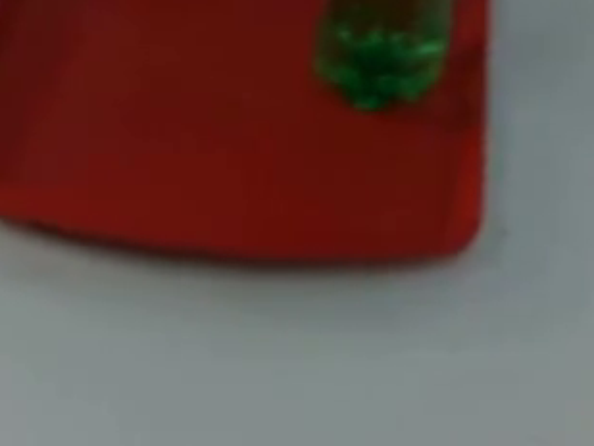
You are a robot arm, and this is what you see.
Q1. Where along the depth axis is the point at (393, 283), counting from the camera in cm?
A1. 50.7 centimetres

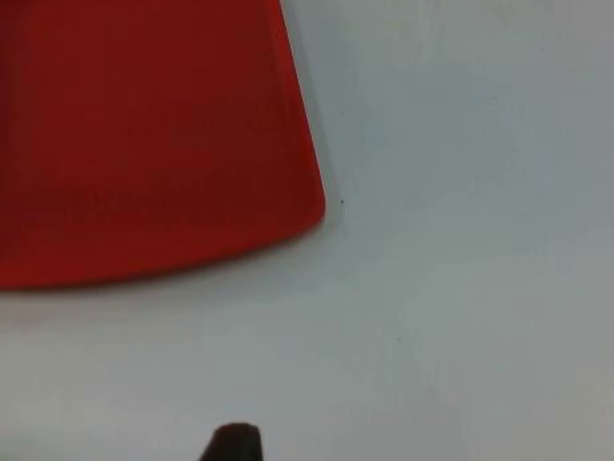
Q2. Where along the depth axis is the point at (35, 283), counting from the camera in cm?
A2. 47.2 centimetres

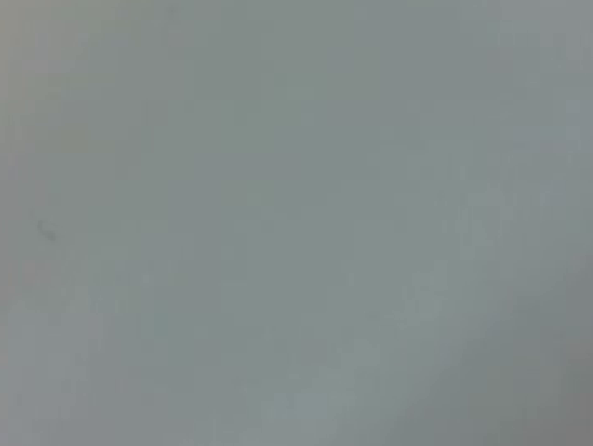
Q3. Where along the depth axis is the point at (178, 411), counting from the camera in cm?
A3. 30.4 centimetres

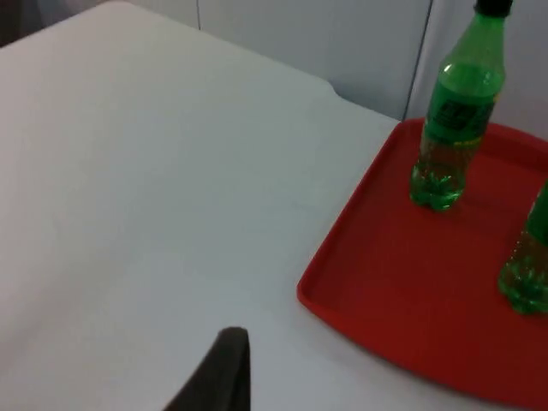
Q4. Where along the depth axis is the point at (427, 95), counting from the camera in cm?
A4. 71.7 centimetres

